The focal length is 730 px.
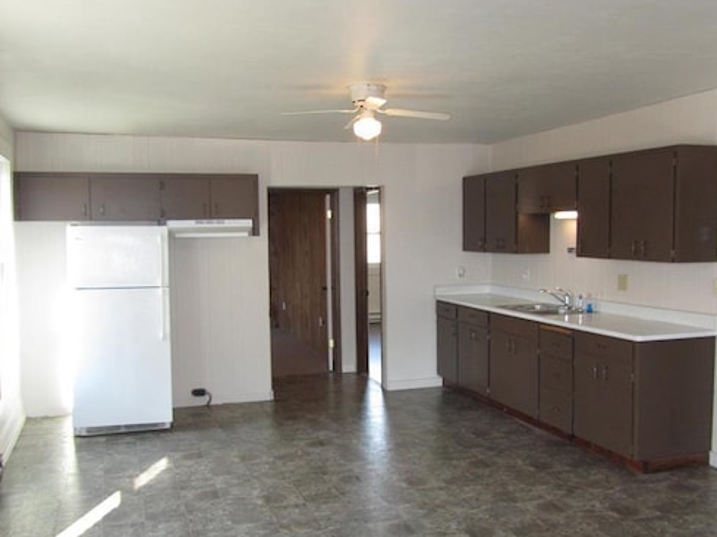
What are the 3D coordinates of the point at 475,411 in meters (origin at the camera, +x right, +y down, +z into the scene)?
(1.03, 1.25, 6.36)

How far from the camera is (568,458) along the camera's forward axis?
4.99 metres

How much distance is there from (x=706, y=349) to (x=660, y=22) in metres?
2.32

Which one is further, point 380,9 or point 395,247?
point 395,247

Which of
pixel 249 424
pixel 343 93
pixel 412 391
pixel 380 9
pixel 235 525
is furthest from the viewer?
pixel 412 391

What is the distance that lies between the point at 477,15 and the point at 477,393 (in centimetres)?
423

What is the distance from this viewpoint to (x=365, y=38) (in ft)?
11.3

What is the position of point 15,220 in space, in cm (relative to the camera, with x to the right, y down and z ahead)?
(-279, -38, 605)

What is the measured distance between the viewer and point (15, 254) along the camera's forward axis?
244 inches

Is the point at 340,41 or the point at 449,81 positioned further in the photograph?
the point at 449,81

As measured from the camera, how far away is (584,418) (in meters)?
5.06

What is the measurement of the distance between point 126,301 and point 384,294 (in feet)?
8.22

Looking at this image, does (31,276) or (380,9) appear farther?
(31,276)

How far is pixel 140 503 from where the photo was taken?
4.30 metres

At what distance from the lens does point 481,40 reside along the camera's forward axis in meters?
3.49

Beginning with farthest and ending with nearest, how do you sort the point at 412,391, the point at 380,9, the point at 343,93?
the point at 412,391, the point at 343,93, the point at 380,9

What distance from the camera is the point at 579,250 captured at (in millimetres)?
5569

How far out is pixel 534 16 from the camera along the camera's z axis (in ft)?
10.3

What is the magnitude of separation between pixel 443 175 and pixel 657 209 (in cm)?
284

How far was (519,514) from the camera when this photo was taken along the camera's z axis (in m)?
4.01

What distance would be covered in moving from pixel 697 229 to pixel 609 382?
113 centimetres

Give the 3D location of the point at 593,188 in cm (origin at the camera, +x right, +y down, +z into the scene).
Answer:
(174, -59, 541)

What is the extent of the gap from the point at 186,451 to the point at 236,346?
5.33 ft
